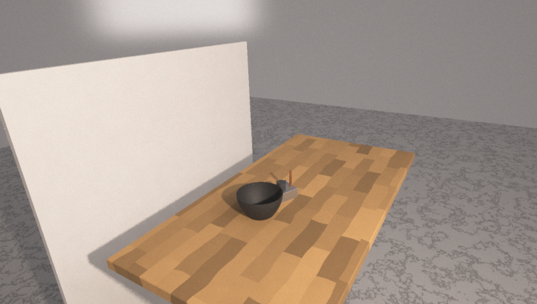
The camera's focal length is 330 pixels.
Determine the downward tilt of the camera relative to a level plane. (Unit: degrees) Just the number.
22
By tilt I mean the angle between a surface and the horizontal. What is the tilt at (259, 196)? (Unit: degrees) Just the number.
63
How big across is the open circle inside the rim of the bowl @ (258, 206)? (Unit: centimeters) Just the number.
13.2
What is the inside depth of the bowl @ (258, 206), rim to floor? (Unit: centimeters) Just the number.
6.4
